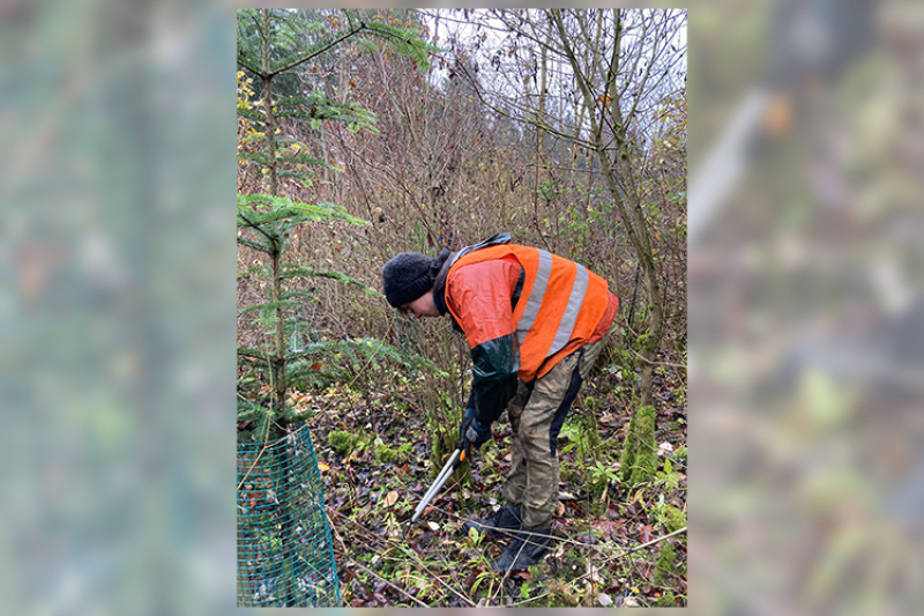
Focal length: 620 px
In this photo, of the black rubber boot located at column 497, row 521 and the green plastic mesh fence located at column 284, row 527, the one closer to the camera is the green plastic mesh fence.
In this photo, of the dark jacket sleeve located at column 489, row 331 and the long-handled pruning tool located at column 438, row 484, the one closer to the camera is the dark jacket sleeve.
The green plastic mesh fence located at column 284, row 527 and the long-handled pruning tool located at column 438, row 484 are 2 feet apart.
